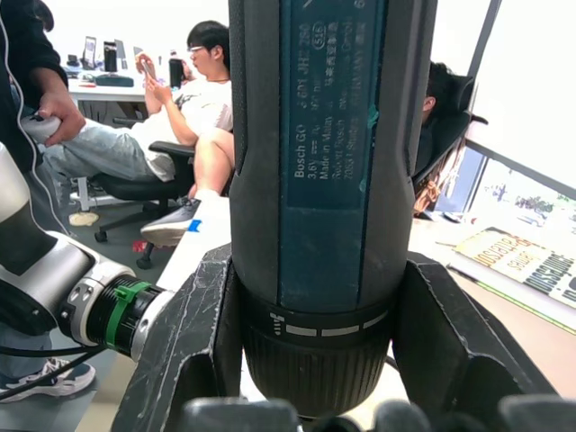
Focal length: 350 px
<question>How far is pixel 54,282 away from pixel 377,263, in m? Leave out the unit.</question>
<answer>0.271</answer>
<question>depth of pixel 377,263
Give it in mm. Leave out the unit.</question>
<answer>68</answer>
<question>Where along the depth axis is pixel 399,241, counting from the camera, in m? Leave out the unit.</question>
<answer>0.069</answer>
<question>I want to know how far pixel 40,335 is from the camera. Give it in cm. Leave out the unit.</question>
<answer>26.3</answer>
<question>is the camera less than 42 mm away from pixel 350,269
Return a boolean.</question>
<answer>false</answer>
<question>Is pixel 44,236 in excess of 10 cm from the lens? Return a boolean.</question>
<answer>true</answer>
